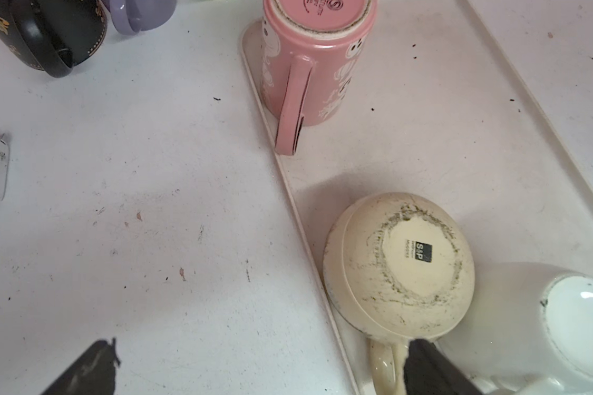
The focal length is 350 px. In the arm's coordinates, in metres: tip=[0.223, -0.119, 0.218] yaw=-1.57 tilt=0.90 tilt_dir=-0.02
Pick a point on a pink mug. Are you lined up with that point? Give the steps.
Pink mug: at (314, 37)
Spot straight below the gripper: (249, 348)
Error right in the image: about 0.043 m
Error up in the image: about 0.186 m
Image right, in the arm's axes = (cos(yaw), sin(yaw)) = (cos(-1.57), sin(-1.57)) = (0.001, -1.000)
Image up, in the arm's axes = (-sin(yaw), cos(yaw)) = (1.000, 0.001)
Move = error right * image right + error up * image up = 0.043 * (0.001, -1.000) + 0.186 * (1.000, 0.001) = (0.186, -0.043) m
New position = tip + move = (0.223, -0.119) + (0.186, -0.043) = (0.409, -0.162) m
Distance to move = sqrt(0.186^2 + (-0.043)^2) = 0.191 m
Lined up (within 0.02 m)? 0.191 >= 0.02, so no
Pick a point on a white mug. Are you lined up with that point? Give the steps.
White mug: at (562, 327)
Spot straight below the gripper: (249, 348)
Error right in the image: about 0.173 m
Error up in the image: about 0.011 m
Image right, in the arm's axes = (cos(yaw), sin(yaw)) = (cos(-1.57), sin(-1.57)) = (0.001, -1.000)
Image up, in the arm's axes = (-sin(yaw), cos(yaw)) = (1.000, 0.001)
Move = error right * image right + error up * image up = 0.173 * (0.001, -1.000) + 0.011 * (1.000, 0.001) = (0.011, -0.173) m
New position = tip + move = (0.223, -0.119) + (0.011, -0.173) = (0.234, -0.292) m
Distance to move = sqrt(0.011^2 + (-0.173)^2) = 0.173 m
Lined up (within 0.02 m)? 0.173 >= 0.02, so no
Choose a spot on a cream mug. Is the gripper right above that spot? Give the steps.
Cream mug: at (397, 262)
Spot straight below the gripper: (249, 348)
Error right in the image: about 0.091 m
Error up in the image: about 0.047 m
Image right, in the arm's axes = (cos(yaw), sin(yaw)) = (cos(-1.57), sin(-1.57)) = (0.001, -1.000)
Image up, in the arm's axes = (-sin(yaw), cos(yaw)) = (1.000, 0.001)
Move = error right * image right + error up * image up = 0.091 * (0.001, -1.000) + 0.047 * (1.000, 0.001) = (0.047, -0.091) m
New position = tip + move = (0.223, -0.119) + (0.047, -0.091) = (0.270, -0.210) m
Distance to move = sqrt(0.047^2 + (-0.091)^2) = 0.102 m
Lined up (within 0.02 m)? 0.102 >= 0.02, so no
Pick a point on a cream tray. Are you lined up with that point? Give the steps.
Cream tray: at (491, 97)
Spot straight below the gripper: (249, 348)
Error right in the image: about 0.250 m
Error up in the image: about 0.219 m
Image right, in the arm's axes = (cos(yaw), sin(yaw)) = (cos(-1.57), sin(-1.57)) = (0.001, -1.000)
Image up, in the arm's axes = (-sin(yaw), cos(yaw)) = (1.000, 0.001)
Move = error right * image right + error up * image up = 0.250 * (0.001, -1.000) + 0.219 * (1.000, 0.001) = (0.219, -0.250) m
New position = tip + move = (0.223, -0.119) + (0.219, -0.250) = (0.442, -0.369) m
Distance to move = sqrt(0.219^2 + (-0.250)^2) = 0.332 m
Lined up (within 0.02 m)? 0.332 >= 0.02, so no
